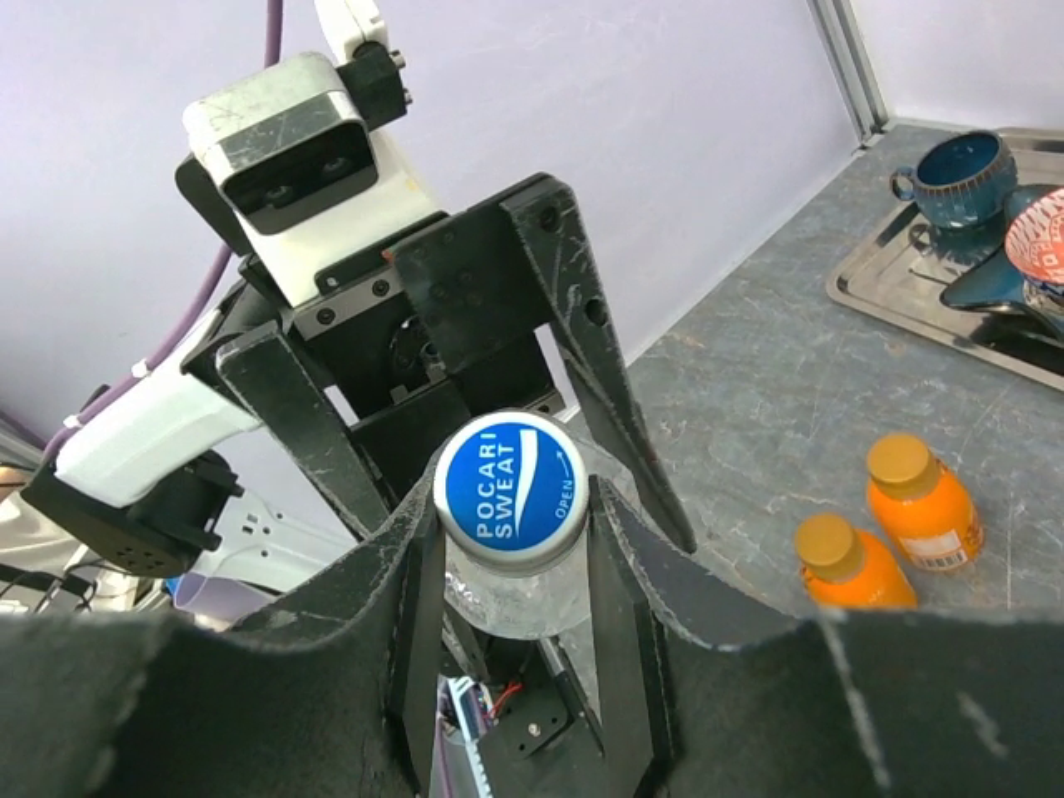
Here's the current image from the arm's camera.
If this photo were flipped vertically, which side of the blue mug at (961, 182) would the blue-and-white cap at (511, 472) appear on, right or left?
Answer:
Left
Would the horizontal pixel coordinate of the centre be larger than that of the blue mug?
Answer:
No
Would someone be mistaken to describe the blue-and-white cap at (511, 472) as bigger than the blue mug?
Answer:
Yes
If the two objects were slid sideways until they lined up along the camera's line of sight, which would block the other from view, the blue mug or the blue-and-white cap at (511, 472)?
Answer:
The blue-and-white cap
Would the blue mug need a longer hook than the blue-and-white cap at (511, 472) to pull it in to the camera?
Answer:
Yes
